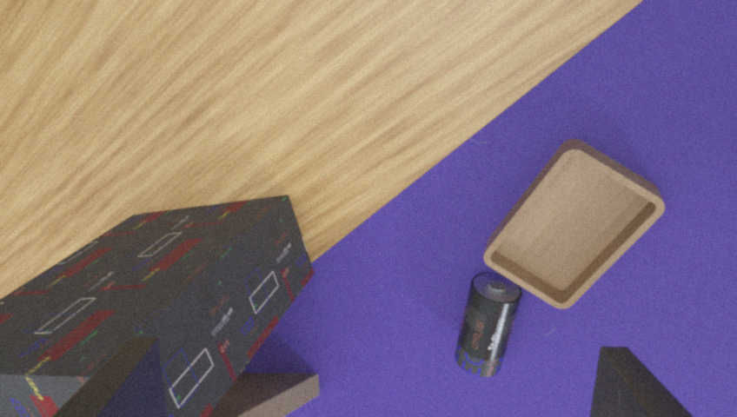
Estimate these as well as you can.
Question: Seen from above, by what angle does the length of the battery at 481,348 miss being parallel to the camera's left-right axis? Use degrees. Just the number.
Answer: 84

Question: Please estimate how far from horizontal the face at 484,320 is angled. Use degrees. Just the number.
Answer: 10

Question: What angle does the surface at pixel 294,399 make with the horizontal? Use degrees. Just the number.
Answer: 90

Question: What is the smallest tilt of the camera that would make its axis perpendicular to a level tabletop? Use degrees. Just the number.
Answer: 32

